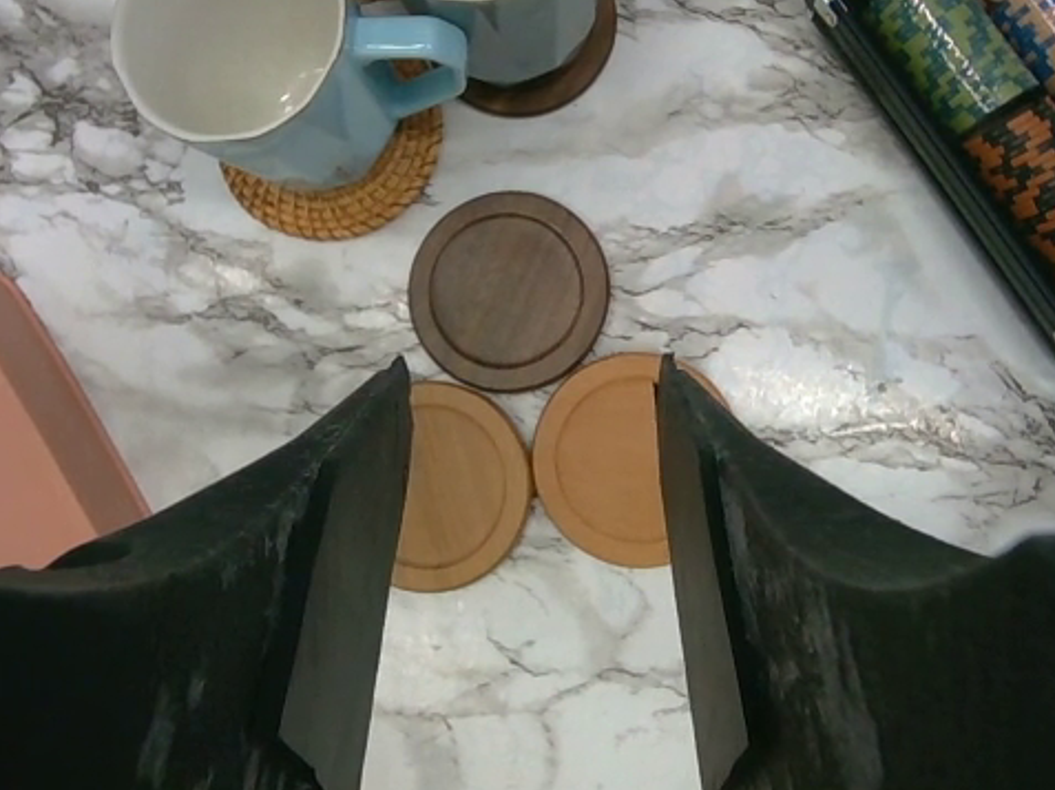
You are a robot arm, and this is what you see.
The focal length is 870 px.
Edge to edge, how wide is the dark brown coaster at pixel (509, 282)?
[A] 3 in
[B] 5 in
A
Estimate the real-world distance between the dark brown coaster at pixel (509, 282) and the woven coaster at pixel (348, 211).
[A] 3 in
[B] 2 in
A
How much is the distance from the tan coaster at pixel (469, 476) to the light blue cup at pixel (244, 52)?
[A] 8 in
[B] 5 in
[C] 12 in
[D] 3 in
A
